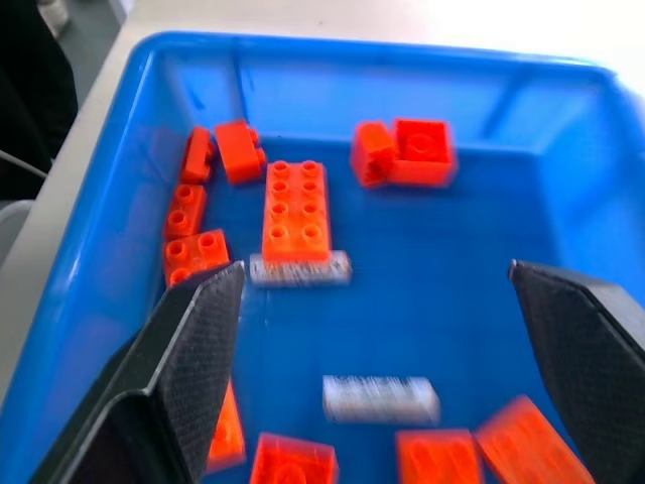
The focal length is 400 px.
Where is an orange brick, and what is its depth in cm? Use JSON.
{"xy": [295, 210], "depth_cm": 19.8}
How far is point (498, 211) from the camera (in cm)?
21.9
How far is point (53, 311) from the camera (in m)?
0.128
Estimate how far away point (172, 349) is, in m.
0.061
